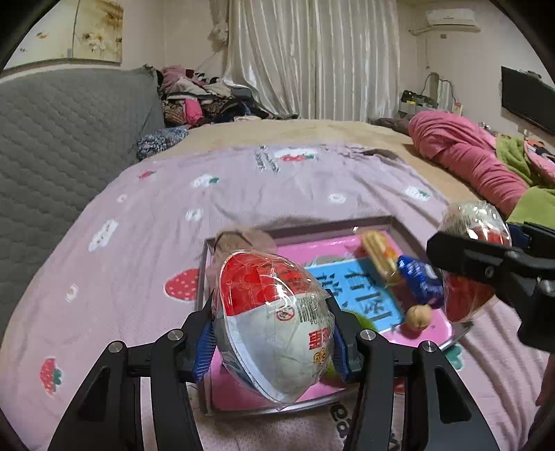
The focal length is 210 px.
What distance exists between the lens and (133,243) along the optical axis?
32.0 centimetres

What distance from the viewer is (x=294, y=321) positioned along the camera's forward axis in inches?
2.74

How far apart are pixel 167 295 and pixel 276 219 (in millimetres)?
205

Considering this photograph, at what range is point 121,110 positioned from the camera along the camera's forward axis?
704 millimetres

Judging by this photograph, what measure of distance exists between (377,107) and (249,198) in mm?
2855

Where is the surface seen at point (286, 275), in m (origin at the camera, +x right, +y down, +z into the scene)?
(0.005, 0.015, 0.083)

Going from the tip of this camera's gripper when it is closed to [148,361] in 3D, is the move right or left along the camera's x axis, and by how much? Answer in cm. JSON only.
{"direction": "left", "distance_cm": 4.7}

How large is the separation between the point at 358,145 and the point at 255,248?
2.140 feet

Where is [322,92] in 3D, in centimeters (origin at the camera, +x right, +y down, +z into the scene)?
(56.6, -169.1, 204.2)

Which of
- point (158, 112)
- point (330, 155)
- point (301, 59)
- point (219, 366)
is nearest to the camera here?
point (219, 366)

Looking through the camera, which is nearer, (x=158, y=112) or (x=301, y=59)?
(x=158, y=112)

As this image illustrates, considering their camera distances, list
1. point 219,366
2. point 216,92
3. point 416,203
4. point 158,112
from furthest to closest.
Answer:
point 216,92 > point 158,112 > point 416,203 > point 219,366

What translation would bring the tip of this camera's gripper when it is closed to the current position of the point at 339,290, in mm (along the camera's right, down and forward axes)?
(81, 31, 121)

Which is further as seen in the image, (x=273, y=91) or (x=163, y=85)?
(x=273, y=91)

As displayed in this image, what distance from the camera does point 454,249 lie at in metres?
0.075

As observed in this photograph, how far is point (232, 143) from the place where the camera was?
0.833 meters

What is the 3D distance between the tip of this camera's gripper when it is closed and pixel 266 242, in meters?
0.121

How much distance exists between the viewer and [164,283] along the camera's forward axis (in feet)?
0.862

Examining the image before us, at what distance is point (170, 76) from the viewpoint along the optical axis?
1195 mm

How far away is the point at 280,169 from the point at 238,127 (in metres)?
0.796

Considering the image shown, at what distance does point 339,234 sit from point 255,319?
0.278m

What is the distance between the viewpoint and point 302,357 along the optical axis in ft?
0.220

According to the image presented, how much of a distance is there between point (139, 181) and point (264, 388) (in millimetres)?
639

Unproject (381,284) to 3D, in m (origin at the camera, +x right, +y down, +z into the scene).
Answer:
(0.141, 0.062, 0.253)

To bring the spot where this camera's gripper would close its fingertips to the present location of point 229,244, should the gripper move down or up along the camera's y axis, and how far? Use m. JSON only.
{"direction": "up", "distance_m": 0.027}

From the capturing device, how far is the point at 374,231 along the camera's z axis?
27.8cm

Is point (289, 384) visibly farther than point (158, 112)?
No
